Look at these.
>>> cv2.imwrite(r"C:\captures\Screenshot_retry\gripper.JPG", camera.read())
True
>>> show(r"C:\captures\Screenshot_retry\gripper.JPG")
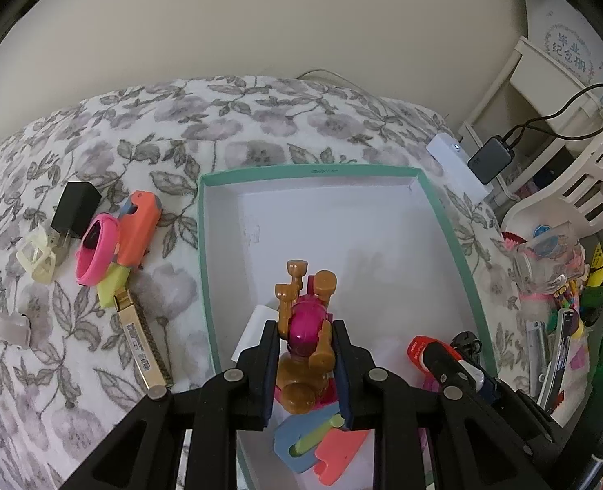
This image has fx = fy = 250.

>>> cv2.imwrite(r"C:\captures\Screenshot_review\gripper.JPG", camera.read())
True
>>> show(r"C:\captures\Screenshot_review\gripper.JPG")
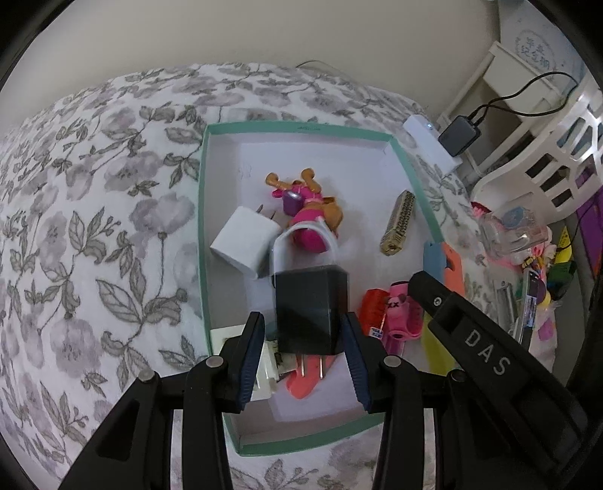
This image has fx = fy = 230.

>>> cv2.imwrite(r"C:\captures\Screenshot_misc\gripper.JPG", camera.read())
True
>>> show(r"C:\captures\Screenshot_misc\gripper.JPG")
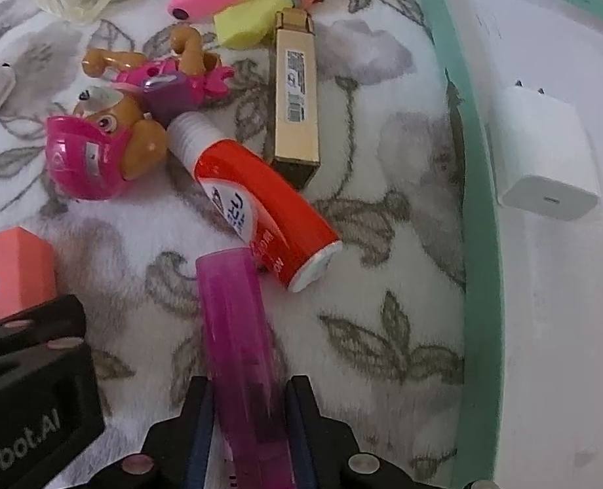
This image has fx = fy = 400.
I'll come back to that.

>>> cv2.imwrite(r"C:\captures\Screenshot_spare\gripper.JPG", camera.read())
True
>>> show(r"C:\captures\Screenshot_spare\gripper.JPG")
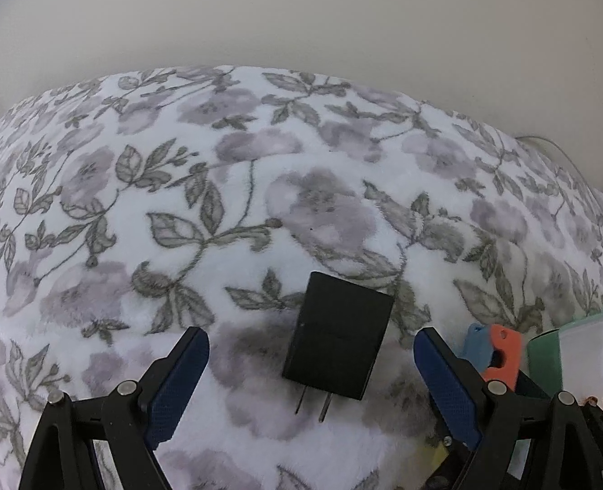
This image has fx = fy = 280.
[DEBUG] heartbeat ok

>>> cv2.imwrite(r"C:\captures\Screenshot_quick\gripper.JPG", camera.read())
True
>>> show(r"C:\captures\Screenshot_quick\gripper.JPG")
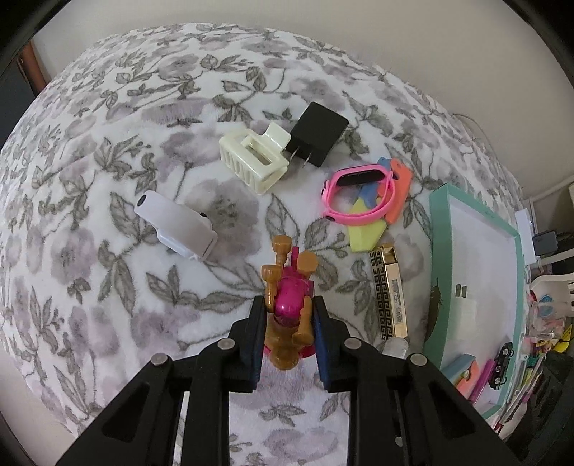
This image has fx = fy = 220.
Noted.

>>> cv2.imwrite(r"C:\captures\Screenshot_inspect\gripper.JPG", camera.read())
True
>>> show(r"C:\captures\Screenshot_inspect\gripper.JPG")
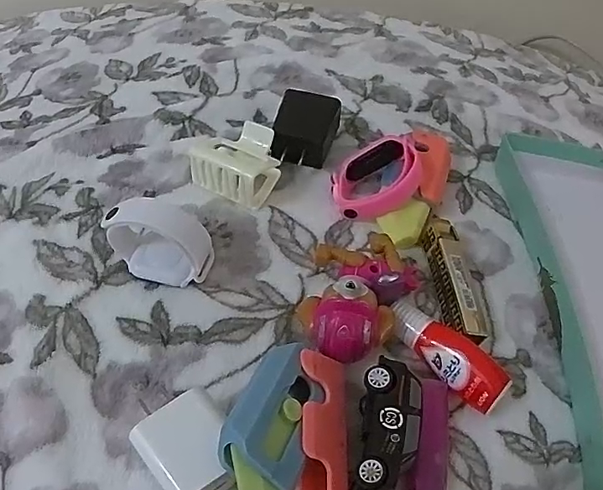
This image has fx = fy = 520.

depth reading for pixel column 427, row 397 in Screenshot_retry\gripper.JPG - 64mm
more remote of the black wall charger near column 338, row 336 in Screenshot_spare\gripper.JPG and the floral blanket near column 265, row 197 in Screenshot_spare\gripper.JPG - the floral blanket
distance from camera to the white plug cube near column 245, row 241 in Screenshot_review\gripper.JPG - 164mm
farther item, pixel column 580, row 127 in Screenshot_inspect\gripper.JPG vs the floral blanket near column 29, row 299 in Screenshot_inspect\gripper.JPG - pixel column 580, row 127 in Screenshot_inspect\gripper.JPG
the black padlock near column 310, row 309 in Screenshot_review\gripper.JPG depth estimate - 117mm
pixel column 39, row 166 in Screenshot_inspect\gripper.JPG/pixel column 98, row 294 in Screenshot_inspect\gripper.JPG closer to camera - pixel column 98, row 294 in Screenshot_inspect\gripper.JPG
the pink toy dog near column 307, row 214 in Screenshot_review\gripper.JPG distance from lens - 171mm
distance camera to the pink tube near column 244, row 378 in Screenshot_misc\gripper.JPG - 111mm
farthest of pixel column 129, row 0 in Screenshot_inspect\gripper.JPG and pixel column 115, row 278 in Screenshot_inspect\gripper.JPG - pixel column 129, row 0 in Screenshot_inspect\gripper.JPG
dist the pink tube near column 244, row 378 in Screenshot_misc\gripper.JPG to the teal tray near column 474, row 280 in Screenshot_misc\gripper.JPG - 81mm
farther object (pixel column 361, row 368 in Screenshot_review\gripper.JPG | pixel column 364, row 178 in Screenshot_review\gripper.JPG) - pixel column 364, row 178 in Screenshot_review\gripper.JPG
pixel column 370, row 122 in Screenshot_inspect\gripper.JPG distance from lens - 403mm
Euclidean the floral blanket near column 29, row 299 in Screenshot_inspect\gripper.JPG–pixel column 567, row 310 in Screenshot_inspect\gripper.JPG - 313mm
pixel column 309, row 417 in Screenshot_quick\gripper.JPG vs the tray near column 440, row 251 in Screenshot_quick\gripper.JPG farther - the tray near column 440, row 251 in Screenshot_quick\gripper.JPG
